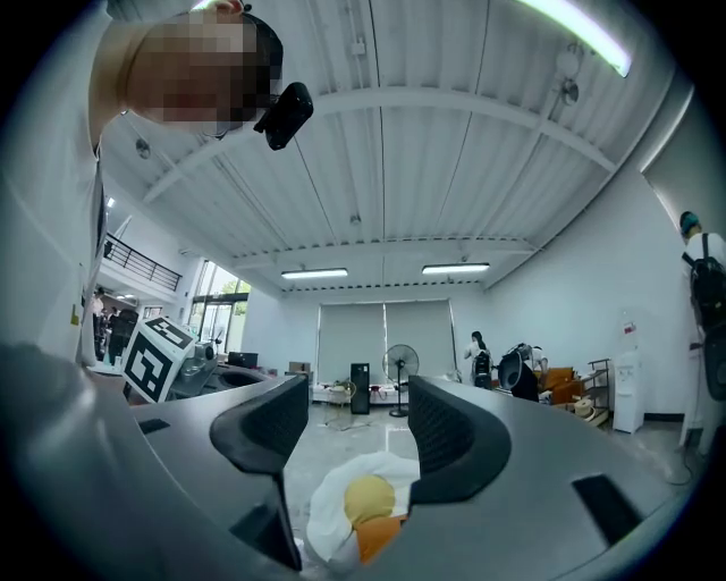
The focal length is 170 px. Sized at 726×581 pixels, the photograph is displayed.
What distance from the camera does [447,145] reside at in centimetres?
113.6

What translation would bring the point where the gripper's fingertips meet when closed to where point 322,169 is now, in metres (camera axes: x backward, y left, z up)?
(-1.322, 0.381, 1.220)

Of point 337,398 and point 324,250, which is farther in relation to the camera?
point 337,398

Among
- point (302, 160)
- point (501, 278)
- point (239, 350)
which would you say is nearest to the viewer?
point (302, 160)

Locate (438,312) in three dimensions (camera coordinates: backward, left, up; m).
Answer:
(-4.123, -1.905, -0.550)

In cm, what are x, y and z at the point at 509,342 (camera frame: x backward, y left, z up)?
(-299.0, -319.6, -111.7)

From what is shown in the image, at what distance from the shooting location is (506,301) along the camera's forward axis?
3176 millimetres

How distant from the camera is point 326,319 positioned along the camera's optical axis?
4.328m

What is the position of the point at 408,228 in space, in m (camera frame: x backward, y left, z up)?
(-2.257, -0.633, 0.863)

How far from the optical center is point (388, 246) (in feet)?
8.238

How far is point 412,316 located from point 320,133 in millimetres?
3952

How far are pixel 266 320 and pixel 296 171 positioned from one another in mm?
4118

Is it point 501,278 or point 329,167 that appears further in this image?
point 501,278

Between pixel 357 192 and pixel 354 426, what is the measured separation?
341.0cm

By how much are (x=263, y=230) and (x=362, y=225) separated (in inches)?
56.12

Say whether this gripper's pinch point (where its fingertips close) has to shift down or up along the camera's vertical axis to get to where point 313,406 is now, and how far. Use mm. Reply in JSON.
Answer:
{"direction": "down", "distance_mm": 2526}

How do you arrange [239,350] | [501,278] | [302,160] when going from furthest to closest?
[239,350]
[501,278]
[302,160]

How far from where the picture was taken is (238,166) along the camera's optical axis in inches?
49.11

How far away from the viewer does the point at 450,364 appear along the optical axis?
12.198 ft

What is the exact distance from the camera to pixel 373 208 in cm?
191.6

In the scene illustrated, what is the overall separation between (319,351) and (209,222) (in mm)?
3510

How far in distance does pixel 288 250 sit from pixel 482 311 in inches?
181.81

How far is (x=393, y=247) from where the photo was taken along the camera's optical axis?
8.206 ft

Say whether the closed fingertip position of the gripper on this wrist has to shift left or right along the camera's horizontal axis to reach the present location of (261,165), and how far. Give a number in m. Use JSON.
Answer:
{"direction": "left", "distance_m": 0.973}

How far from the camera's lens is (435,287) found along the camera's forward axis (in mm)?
4198

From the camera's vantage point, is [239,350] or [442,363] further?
[239,350]

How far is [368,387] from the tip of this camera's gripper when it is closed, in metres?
3.573
